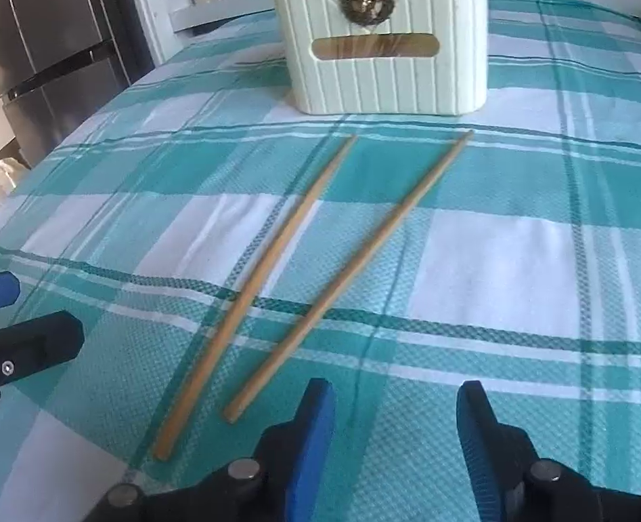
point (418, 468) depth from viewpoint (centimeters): 13
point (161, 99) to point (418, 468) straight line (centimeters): 50
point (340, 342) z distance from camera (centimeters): 17
